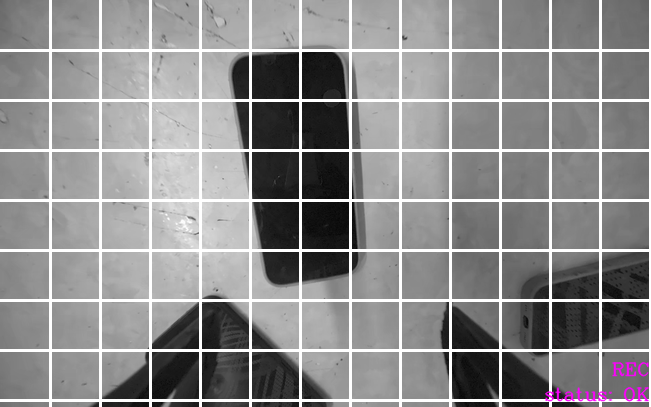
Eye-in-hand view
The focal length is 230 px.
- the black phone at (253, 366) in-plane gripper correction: 60 millimetres left, 108 millimetres down
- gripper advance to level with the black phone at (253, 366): 45 millimetres
